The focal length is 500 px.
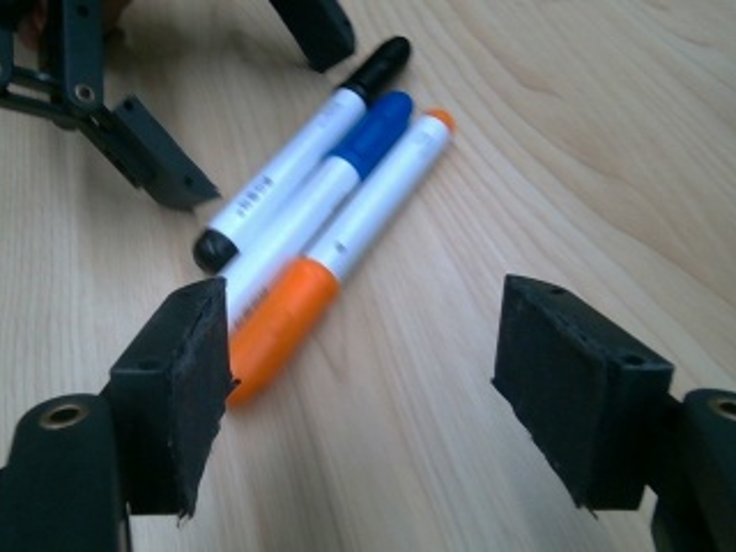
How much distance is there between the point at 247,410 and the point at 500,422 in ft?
0.234

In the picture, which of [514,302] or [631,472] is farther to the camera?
[514,302]

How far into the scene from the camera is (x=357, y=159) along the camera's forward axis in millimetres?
172

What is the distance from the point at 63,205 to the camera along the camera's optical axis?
0.542 ft

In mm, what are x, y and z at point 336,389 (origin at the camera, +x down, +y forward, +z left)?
(33, 143, 9)

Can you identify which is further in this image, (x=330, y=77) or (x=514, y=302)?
(x=330, y=77)

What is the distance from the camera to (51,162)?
0.175 meters

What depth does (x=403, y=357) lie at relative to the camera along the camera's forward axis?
0.152 m

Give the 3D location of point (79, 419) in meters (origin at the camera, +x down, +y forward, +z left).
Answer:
(0.019, 0.061, 0.037)

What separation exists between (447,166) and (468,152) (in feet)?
0.041

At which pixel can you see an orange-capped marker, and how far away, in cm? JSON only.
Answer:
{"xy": [318, 286], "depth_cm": 14.3}

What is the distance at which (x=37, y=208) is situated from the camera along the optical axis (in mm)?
163

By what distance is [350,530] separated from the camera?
125mm

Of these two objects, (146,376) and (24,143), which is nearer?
(146,376)

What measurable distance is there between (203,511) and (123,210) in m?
0.104

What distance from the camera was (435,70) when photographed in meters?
0.229

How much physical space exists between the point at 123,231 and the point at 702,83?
0.856 feet

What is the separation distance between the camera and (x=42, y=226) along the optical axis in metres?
0.160
